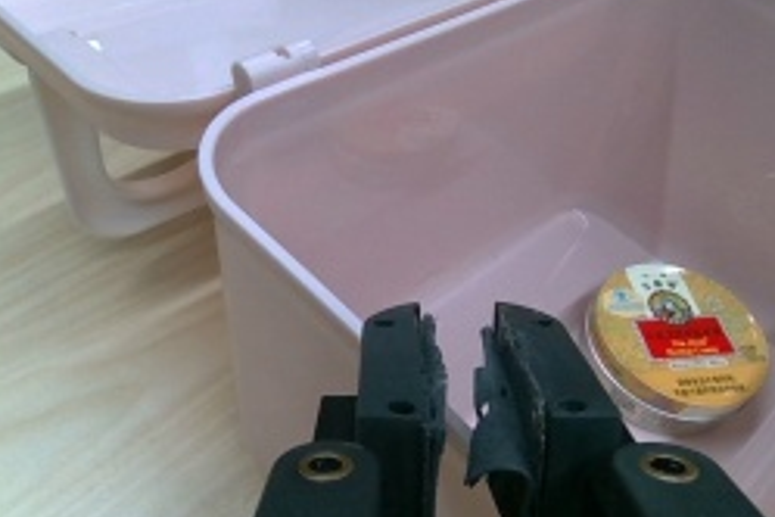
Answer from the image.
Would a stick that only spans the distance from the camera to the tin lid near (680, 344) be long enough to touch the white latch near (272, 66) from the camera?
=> yes
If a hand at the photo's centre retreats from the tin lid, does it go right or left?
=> left
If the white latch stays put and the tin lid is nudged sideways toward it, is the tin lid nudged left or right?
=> left
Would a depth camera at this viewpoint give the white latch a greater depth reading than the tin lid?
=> no
